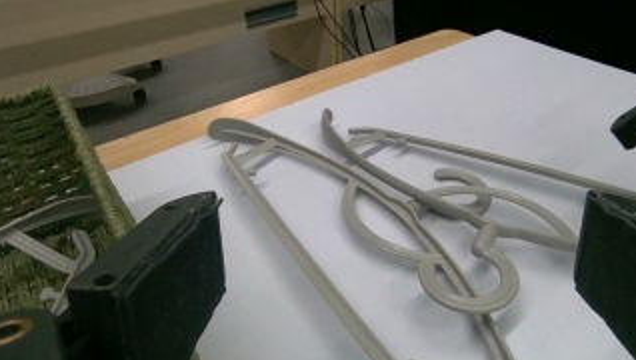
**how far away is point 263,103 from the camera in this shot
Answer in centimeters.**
approximately 57.0 cm

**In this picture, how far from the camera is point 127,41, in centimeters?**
approximately 137.1 cm

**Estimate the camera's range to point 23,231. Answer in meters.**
approximately 0.336 m

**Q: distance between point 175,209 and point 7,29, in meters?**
approximately 1.405 m

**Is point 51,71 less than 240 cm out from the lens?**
yes

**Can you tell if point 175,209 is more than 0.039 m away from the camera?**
yes

